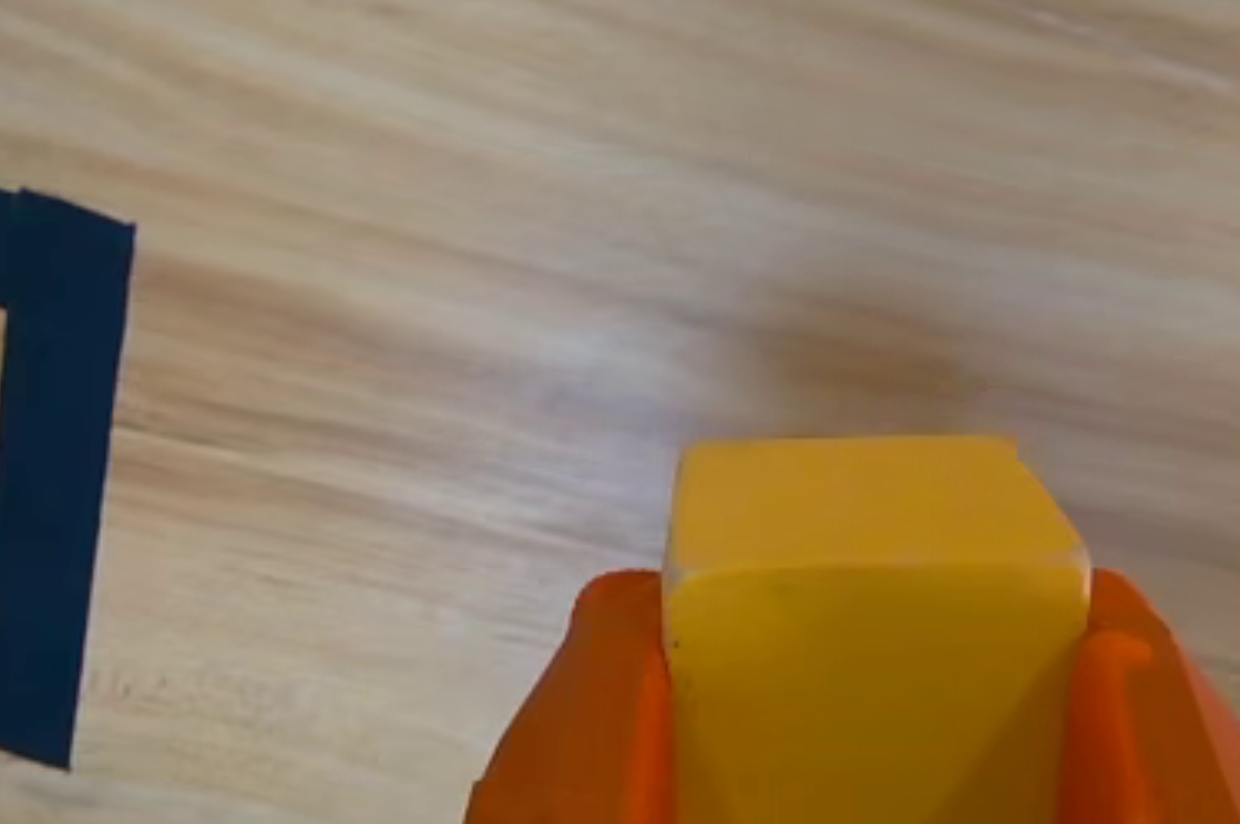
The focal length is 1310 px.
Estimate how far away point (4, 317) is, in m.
0.220
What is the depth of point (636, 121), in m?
0.211
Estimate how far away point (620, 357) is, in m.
0.221
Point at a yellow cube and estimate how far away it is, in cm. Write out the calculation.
Position in the image: (875, 596)
Opposite edges: (673, 683), (1065, 676)
Size in pixels = sqrt((1065 - 673)^2 + (683 - 676)^2) = 392 px
Real size ≈ 3.9 cm
Depth = focal length * real size / size in pixels = 1310 * 3.9 / 392 = 13.0 cm
